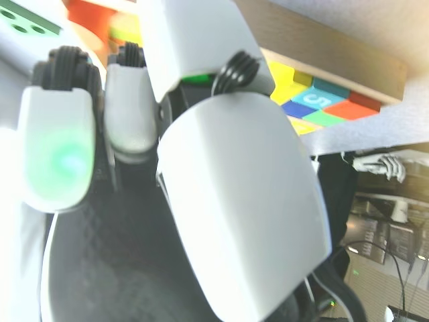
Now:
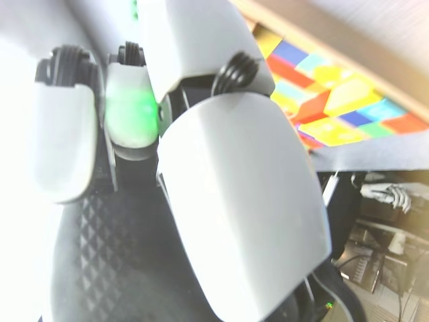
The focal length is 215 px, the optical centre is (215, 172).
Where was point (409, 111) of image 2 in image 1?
[353, 93]
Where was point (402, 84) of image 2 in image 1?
[332, 61]
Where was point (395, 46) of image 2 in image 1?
[311, 14]
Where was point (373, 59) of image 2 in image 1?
[283, 37]
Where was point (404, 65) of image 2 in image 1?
[331, 36]
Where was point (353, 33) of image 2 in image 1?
[249, 8]
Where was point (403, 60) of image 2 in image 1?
[329, 30]
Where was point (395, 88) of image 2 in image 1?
[323, 69]
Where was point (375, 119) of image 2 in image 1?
[316, 108]
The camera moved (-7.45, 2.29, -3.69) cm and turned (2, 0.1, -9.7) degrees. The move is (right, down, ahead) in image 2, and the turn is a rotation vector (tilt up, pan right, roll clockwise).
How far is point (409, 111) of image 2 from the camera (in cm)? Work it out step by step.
In image 1: (353, 93)
Lens distortion: too large to triangulate
Depth ~ 18.9 cm
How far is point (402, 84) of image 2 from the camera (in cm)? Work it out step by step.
In image 1: (332, 61)
Lens distortion: too large to triangulate
Depth ~ 17.2 cm
